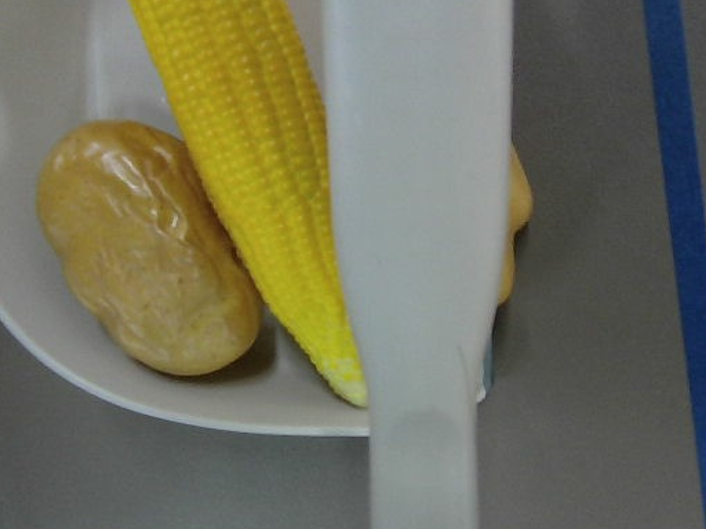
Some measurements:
### What's the depth to the spot at (272, 528)? I need it in cm.
26.5 cm.

### In this picture, how far from the camera is the spot at (390, 215)? I need it in cm.
11.5 cm.

### Guess how far the spot at (457, 40) is from the lens. I need it in cm.
10.9 cm.

